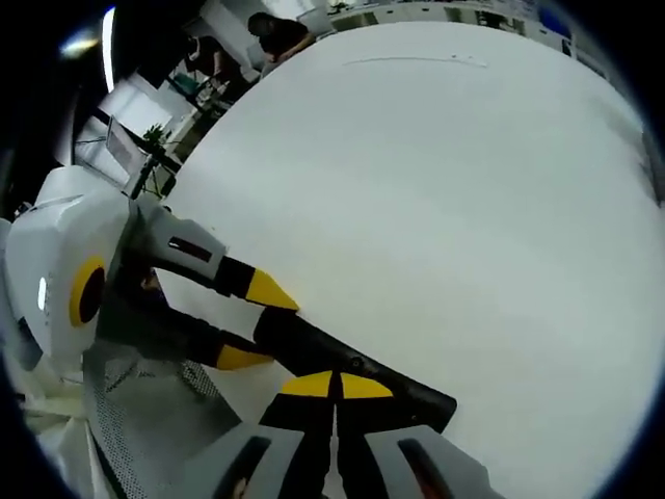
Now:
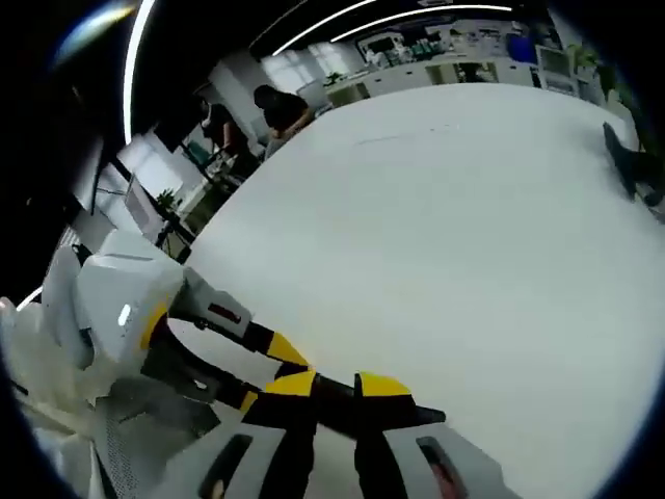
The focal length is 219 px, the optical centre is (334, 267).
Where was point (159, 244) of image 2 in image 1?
[142, 180]
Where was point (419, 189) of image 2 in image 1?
[439, 109]
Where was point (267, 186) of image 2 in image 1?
[258, 105]
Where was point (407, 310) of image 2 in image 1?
[424, 250]
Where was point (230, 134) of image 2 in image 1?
[221, 62]
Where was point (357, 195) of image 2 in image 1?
[363, 109]
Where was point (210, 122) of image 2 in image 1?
[199, 54]
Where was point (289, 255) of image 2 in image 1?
[277, 174]
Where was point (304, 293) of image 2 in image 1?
[294, 219]
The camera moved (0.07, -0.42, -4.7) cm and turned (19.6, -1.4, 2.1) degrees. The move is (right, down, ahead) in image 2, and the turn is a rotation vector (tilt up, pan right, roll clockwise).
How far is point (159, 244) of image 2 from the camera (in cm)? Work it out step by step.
Same point in image 1: (142, 180)
Lens distortion: too large to triangulate
Depth ~ 57.1 cm
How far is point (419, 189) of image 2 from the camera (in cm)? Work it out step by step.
Same point in image 1: (439, 109)
Lens distortion: too large to triangulate
Depth ~ 26.4 cm
